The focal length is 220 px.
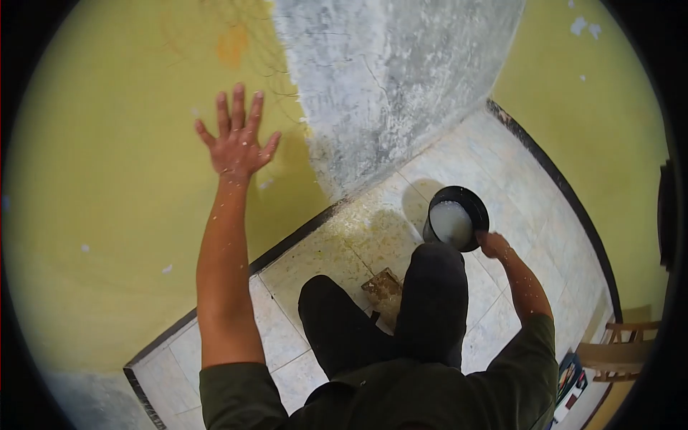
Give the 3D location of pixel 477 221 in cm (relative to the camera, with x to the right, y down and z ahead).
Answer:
(51.5, 2.2, 70.1)

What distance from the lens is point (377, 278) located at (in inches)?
32.22

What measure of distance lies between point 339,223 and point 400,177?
358 millimetres

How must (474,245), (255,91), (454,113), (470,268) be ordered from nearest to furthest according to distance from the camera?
(255,91) → (474,245) → (470,268) → (454,113)

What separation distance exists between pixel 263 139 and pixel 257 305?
736mm

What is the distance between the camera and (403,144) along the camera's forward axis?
81.3cm

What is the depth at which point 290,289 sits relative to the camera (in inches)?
34.11

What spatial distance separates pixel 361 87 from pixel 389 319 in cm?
79.1

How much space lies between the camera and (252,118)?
31.5cm

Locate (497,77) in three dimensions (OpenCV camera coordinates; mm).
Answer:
(898, -785, 812)

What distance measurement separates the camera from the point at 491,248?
50.4 centimetres

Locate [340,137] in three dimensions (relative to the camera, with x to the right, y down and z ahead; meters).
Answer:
(0.002, -0.203, 0.547)

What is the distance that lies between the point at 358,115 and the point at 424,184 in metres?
0.57

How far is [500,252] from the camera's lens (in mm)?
458

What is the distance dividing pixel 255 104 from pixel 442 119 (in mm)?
862

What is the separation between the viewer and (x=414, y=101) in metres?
0.61

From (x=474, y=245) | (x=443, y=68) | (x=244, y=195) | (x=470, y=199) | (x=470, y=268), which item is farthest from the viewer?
(x=470, y=268)

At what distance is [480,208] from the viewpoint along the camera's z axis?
2.222ft

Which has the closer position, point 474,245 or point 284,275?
point 474,245

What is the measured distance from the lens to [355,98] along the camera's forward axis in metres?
0.45

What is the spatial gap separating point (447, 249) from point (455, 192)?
35.6cm

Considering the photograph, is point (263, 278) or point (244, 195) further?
point (263, 278)

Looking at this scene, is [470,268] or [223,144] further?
[470,268]
